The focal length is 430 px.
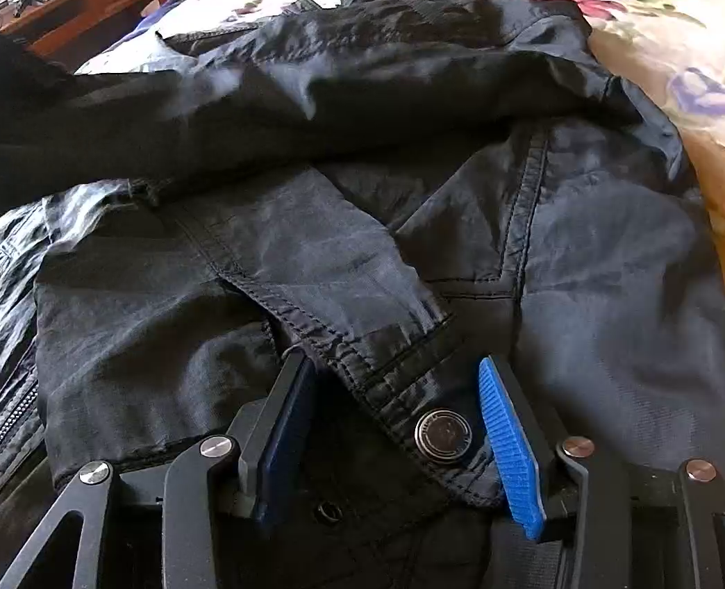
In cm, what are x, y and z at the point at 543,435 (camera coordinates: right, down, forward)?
(3.4, 2.8, 7.4)

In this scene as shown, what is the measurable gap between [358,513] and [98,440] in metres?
0.069

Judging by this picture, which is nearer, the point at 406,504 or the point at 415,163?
the point at 406,504

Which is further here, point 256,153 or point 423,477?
point 256,153

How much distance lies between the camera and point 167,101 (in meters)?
0.160

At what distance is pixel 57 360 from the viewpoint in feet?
0.381

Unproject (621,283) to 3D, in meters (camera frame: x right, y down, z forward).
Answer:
(0.077, -0.002, 0.113)

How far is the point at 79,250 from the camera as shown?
0.487 ft

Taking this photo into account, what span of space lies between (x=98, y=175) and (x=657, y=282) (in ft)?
0.712

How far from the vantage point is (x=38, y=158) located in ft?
0.479

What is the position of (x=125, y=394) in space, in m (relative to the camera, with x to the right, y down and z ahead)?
(-0.065, 0.028, 0.103)

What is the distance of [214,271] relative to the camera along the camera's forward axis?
0.137m

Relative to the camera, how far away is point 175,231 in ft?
0.512

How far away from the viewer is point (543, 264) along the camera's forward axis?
0.128 meters

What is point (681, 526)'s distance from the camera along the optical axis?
0.048 meters

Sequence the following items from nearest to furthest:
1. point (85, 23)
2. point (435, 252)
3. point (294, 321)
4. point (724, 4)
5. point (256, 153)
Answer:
point (294, 321)
point (435, 252)
point (256, 153)
point (724, 4)
point (85, 23)

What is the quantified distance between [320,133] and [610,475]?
15.7 cm

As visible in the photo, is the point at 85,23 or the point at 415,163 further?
the point at 85,23

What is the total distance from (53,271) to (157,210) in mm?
53

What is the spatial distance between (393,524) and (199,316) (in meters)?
0.079

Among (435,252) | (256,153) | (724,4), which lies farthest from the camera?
(724,4)

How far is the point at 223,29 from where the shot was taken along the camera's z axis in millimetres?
370

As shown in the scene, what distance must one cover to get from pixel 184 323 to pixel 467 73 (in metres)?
0.148
